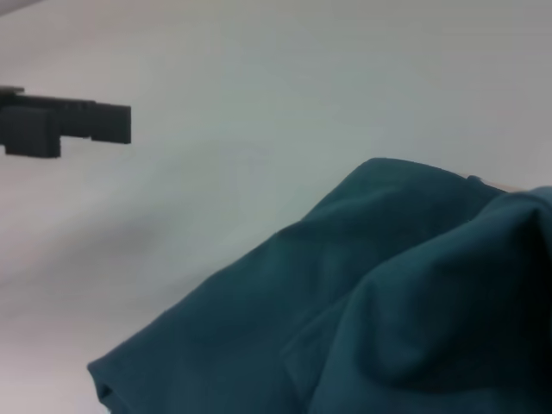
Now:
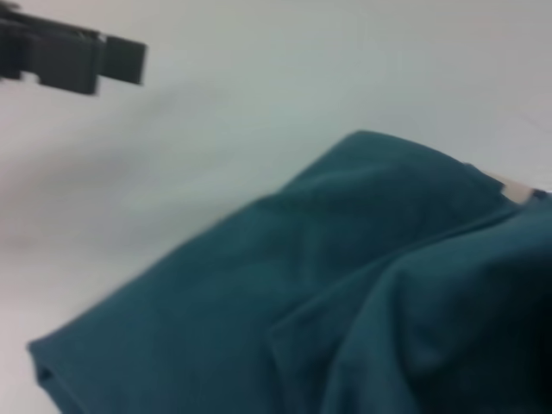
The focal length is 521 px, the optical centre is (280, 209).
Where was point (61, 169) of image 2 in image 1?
[115, 228]
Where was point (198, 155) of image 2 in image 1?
[230, 201]
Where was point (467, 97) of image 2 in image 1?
[473, 117]
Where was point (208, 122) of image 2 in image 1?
[236, 171]
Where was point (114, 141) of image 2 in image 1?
[157, 198]
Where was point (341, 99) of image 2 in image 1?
[354, 135]
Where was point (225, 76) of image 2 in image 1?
[249, 129]
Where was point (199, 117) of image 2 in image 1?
[229, 168]
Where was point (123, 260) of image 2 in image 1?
[172, 298]
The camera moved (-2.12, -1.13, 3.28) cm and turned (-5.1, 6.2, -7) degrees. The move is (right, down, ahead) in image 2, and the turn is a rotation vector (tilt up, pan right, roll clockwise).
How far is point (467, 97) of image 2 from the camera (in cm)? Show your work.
In image 1: (473, 117)
Lens distortion: small
With the camera's turn undone = (473, 117) rotated by (5.1, -6.2, 7) degrees = (426, 93)
Disparity in x = 426 - 467 = -41 px
Pixels from centre = 426 - 280 = 146 px
Depth = (focal length * move right - pixels from centre * move ahead) / disparity = (521 * (-2.12) - 146 * 3.28) / (-41) = (-1104.52 - 478.88) / (-41) = -1583.4 / (-41) = 38.6 cm
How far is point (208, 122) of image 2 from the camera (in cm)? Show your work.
In image 1: (236, 171)
Lens distortion: small
With the camera's turn undone = (236, 171) rotated by (5.1, -6.2, 7) degrees = (186, 114)
Disparity in x = 186 - 208 = -22 px
Pixels from centre = 186 - 280 = -94 px
Depth = (focal length * move right - pixels from centre * move ahead) / disparity = (521 * (-2.12) - (-94) * 3.28) / (-22) = (-1104.52 - (-308.32)) / (-22) = -796.2 / (-22) = 36.2 cm
